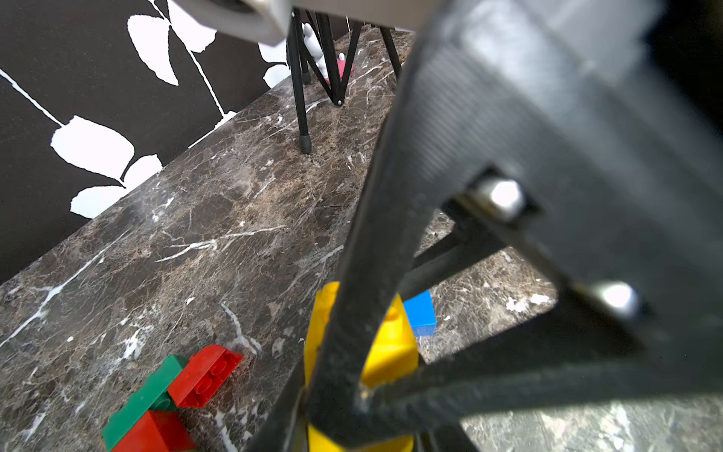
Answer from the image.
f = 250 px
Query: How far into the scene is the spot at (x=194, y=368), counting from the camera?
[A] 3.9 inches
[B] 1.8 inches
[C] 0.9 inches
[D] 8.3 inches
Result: D
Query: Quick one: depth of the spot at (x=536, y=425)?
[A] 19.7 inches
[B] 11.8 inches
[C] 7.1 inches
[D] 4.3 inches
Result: C
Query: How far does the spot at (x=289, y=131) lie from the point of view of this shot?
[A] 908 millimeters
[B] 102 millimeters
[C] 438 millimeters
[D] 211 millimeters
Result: C
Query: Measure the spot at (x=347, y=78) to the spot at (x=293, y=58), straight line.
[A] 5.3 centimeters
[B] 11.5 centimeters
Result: B
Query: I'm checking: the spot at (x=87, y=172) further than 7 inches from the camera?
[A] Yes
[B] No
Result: A
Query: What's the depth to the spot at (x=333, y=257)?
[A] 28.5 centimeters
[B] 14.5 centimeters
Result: A
